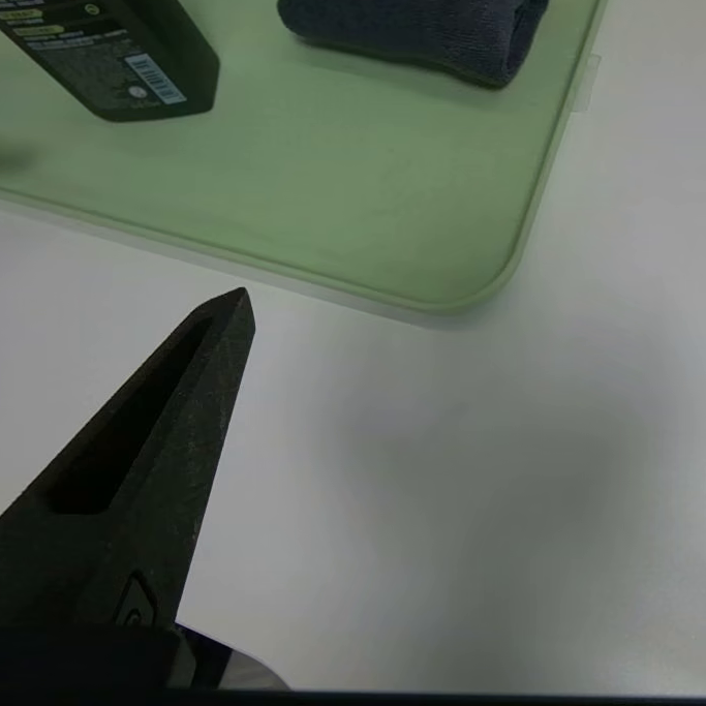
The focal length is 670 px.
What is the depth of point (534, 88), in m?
0.298
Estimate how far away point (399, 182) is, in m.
0.295
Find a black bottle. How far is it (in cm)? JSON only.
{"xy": [92, 14], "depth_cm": 26.8}
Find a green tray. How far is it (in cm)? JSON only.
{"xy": [354, 177], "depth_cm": 30.1}
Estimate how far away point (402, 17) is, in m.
0.278
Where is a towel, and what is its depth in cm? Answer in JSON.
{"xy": [446, 14], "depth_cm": 26.9}
